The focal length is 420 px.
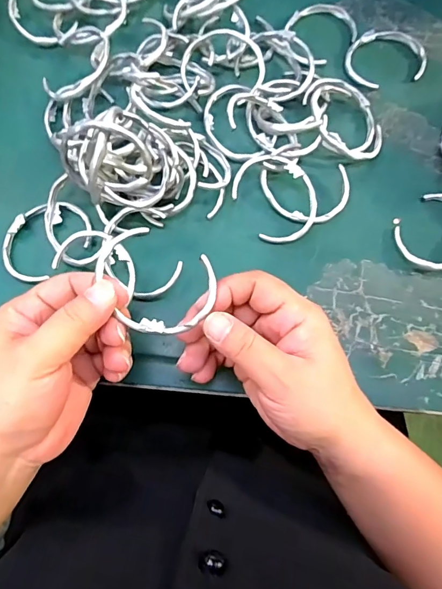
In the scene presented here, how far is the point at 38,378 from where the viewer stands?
0.198 meters

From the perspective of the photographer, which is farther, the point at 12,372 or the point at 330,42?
the point at 330,42

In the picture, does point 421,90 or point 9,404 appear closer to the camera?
point 9,404

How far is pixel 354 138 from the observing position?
0.337 metres

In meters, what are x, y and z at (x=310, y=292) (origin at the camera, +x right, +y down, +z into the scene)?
(0.065, -0.002, 0.302)

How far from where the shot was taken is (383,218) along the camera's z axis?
12.56 inches

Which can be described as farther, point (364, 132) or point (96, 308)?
point (364, 132)

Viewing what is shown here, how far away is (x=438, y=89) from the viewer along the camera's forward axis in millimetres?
351

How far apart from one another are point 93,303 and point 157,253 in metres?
0.100

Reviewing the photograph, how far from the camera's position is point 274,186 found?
1.062ft

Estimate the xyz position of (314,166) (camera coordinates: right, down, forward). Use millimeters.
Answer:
(74, -101, 330)

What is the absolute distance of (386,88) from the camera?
352 mm

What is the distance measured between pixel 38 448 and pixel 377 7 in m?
0.439

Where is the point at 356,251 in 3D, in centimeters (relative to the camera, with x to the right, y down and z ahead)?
(10.1, -3.2, 31.2)

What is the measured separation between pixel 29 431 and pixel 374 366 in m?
0.219

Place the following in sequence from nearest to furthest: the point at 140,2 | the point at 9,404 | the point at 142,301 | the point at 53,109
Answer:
the point at 9,404, the point at 142,301, the point at 53,109, the point at 140,2

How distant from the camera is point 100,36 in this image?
33.0cm

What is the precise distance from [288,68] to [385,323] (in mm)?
230

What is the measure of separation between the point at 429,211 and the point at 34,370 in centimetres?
29.5

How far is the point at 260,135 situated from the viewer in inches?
12.69

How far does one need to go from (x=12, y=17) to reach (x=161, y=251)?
248 mm

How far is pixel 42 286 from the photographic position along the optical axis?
9.12 inches

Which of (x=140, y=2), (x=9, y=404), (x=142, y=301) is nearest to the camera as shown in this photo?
(x=9, y=404)
